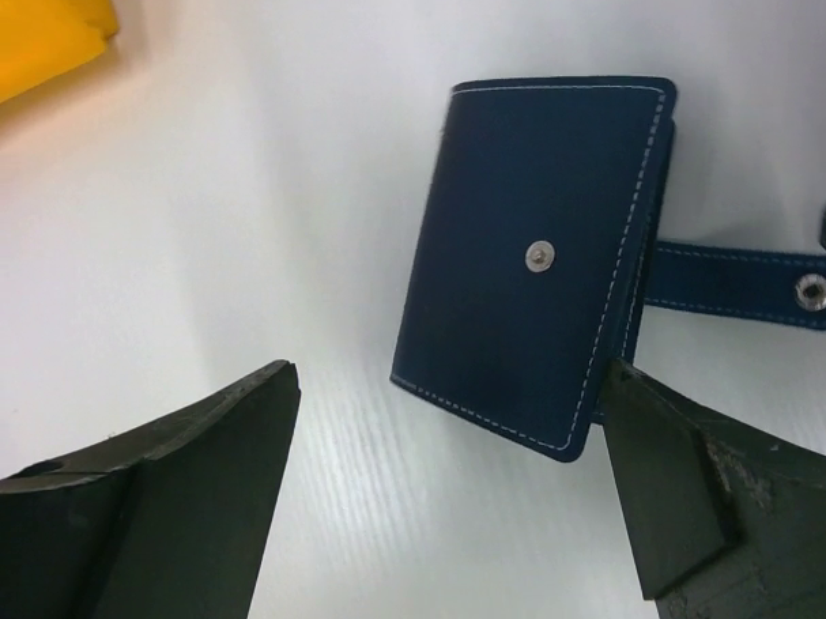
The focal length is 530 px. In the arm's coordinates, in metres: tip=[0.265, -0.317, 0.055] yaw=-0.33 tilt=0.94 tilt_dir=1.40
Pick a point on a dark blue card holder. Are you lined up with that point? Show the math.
Dark blue card holder: pixel (539, 256)
Spot straight below the gripper: (457, 368)
Offset right in the picture: about 0.026 m
Offset up in the picture: about 0.032 m
Picture right, in the arm's axes = (cos(yaw), sin(yaw)) = (cos(-0.33), sin(-0.33)) = (0.946, -0.324)
Picture up, in the arm's axes = (-sin(yaw), cos(yaw)) = (0.324, 0.946)
Move = offset right * picture right + offset up * picture up = 0.026 * (0.946, -0.324) + 0.032 * (0.324, 0.946) = (0.035, 0.022) m
New position = tip + move = (0.265, -0.317) + (0.035, 0.022) = (0.300, -0.295) m
Length of the move = sqrt(0.035^2 + 0.022^2) = 0.041 m
Lined up (within 0.02 m)? 0.041 >= 0.02, so no
